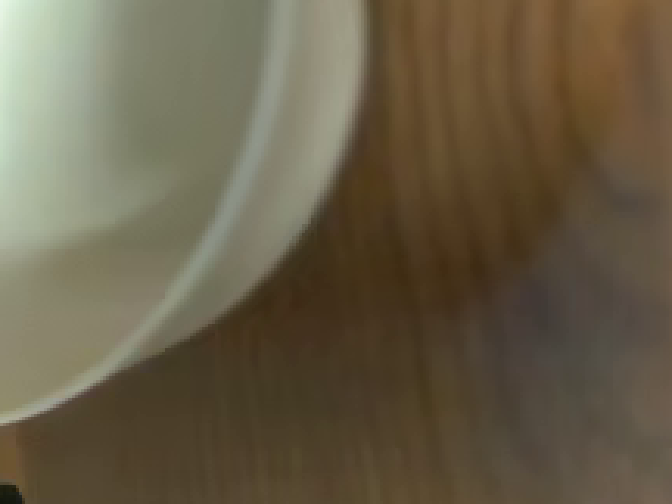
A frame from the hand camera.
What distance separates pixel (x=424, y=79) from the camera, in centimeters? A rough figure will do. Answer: 23 centimeters
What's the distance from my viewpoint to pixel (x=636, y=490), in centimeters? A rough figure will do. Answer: 21 centimeters
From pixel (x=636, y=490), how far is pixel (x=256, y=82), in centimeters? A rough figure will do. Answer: 13 centimeters
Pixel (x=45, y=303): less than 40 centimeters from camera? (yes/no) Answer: yes
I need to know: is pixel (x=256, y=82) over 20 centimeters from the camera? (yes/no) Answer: yes
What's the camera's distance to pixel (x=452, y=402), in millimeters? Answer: 228 millimeters
